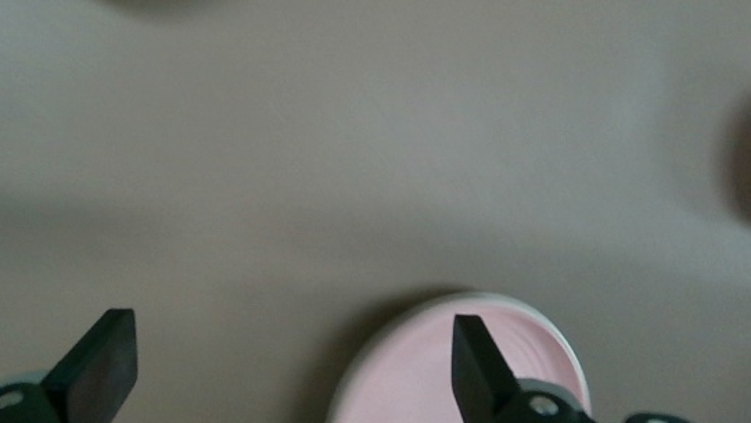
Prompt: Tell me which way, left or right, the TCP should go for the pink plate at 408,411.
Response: right

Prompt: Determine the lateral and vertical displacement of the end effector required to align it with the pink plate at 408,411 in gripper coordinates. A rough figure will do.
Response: right by 0.06 meters, then down by 0.14 meters

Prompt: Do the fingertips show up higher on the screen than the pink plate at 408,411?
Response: yes

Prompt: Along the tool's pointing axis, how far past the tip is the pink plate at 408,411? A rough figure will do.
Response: 0.18 meters

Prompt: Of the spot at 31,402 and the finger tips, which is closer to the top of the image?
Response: the finger tips

